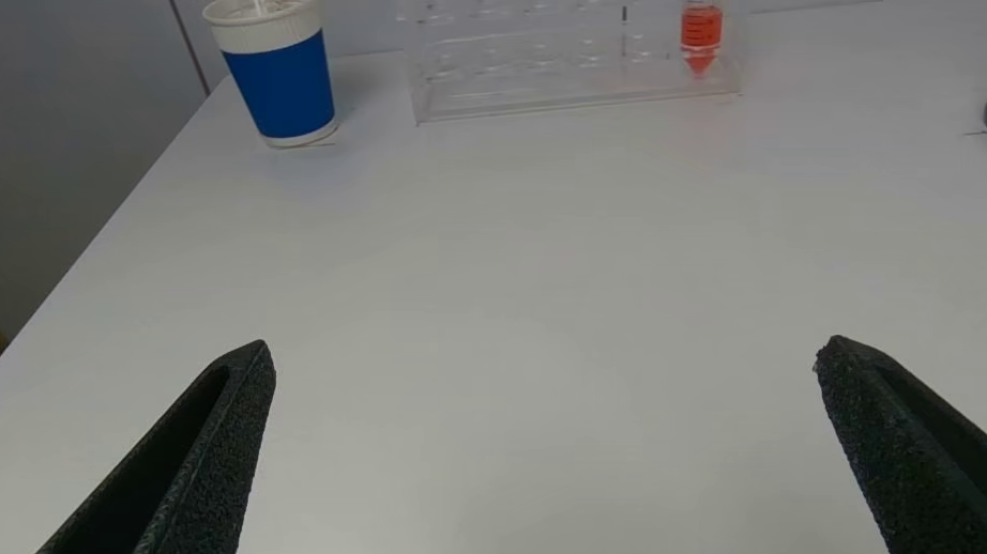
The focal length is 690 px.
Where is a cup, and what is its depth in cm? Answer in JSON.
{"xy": [271, 41], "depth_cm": 45.7}
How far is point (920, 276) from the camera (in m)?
0.338
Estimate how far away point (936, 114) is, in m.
0.453
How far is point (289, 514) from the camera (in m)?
0.275
